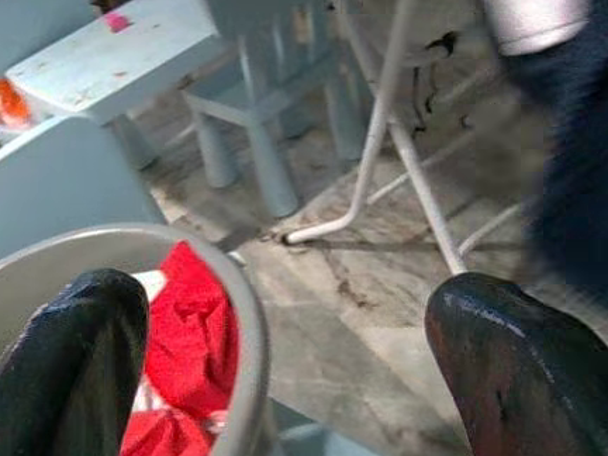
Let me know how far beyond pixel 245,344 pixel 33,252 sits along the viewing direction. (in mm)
138 mm

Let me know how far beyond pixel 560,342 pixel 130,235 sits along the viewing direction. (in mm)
383 mm

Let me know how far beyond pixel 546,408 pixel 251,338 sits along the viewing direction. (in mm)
264 mm

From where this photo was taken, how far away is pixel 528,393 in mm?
72 mm

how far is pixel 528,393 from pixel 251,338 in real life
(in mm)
271 mm

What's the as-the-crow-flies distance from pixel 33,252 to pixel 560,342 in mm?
475 mm

